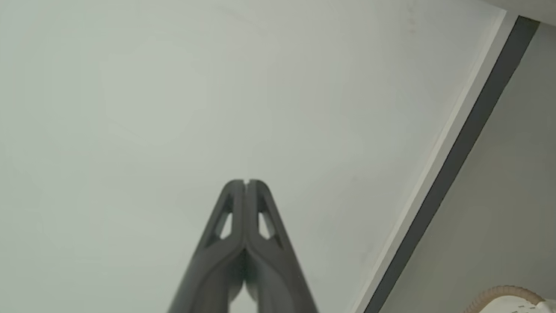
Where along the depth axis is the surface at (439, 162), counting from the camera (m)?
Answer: 0.693 metres.
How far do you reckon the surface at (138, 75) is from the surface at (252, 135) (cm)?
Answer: 20.7 centimetres.
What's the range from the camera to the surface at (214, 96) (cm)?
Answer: 58.5 centimetres.
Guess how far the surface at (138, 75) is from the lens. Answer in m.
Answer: 0.553 metres.
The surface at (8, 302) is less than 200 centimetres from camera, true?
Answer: Yes.
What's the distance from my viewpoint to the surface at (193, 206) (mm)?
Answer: 686 millimetres.
